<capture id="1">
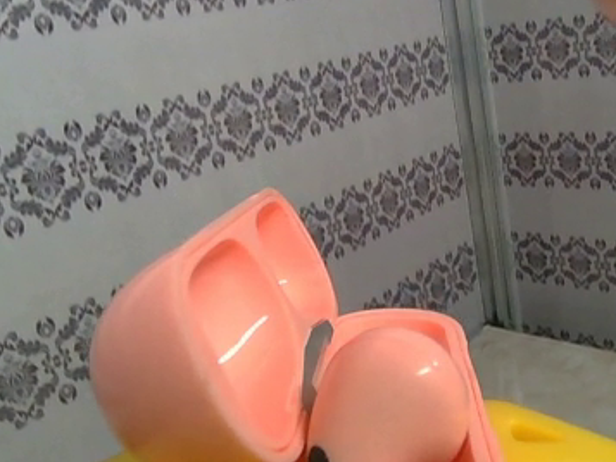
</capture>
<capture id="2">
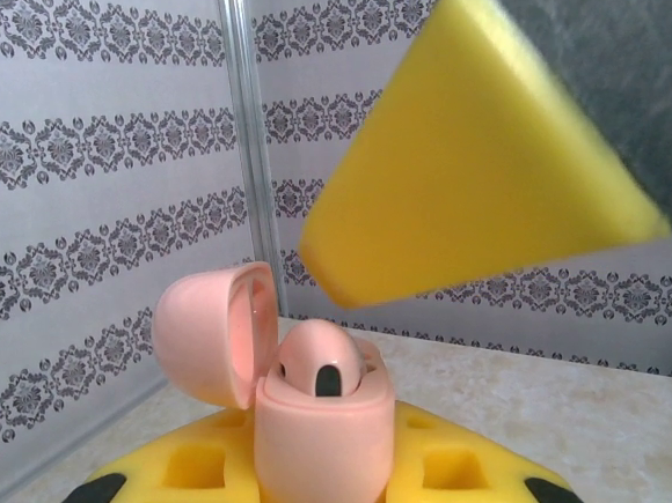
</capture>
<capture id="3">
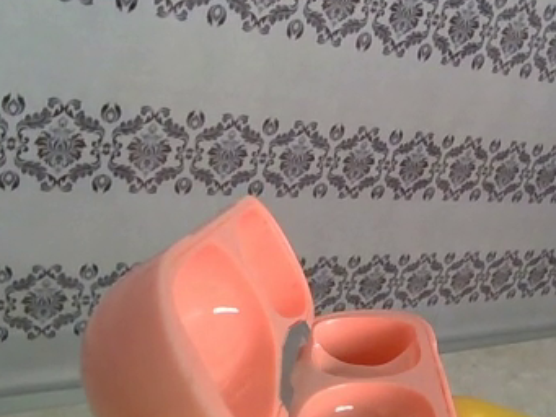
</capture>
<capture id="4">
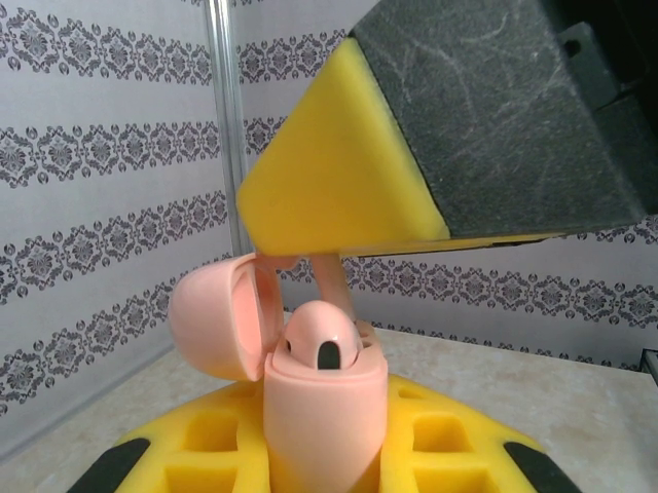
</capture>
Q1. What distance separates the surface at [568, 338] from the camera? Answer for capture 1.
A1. Approximately 0.864m.

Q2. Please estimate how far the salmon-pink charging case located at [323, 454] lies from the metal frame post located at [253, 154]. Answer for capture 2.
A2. Approximately 0.789m.

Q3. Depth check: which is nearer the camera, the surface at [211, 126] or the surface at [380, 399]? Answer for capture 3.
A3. The surface at [380, 399].

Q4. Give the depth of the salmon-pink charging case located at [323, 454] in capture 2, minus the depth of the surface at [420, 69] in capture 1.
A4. -0.729m.

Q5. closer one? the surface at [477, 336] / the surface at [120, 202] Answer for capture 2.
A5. The surface at [120, 202].

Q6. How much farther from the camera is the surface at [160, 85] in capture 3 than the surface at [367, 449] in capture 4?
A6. 0.399m.

